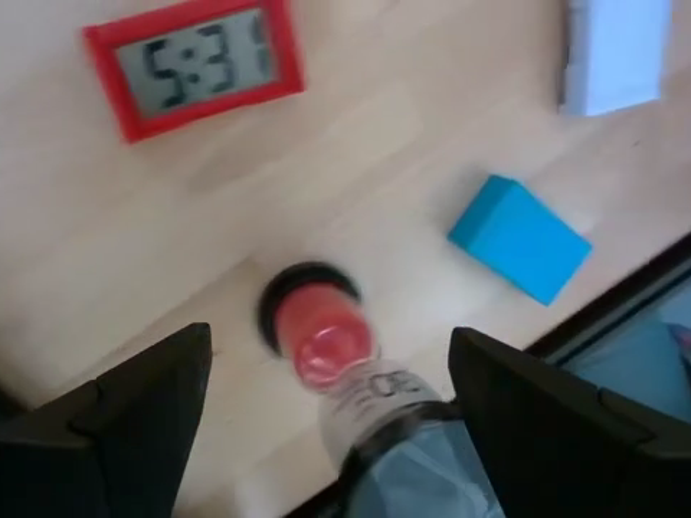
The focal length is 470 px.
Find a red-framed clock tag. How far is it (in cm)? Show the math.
Pixel: (196, 65)
Endpoints: (103, 87), (292, 29)
Size in pixels = √((292 − 103)² + (87 − 29)²) = 198 px
True size ≈ 6.1 cm
Depth = focal length × true size / size in pixels = 470 × 6.1 / 198 = 14.5 cm
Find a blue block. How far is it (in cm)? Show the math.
Pixel: (517, 239)
Endpoints: (496, 272), (546, 205)
Size in pixels = √((546 − 496)² + (272 − 205)²) = 84 px
True size ≈ 3.5 cm
Depth = focal length × true size / size in pixels = 470 × 3.5 / 84 = 19.6 cm
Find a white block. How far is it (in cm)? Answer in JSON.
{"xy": [612, 52], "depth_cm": 17.9}
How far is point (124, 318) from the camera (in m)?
0.185
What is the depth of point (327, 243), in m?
0.197
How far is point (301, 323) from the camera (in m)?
0.175
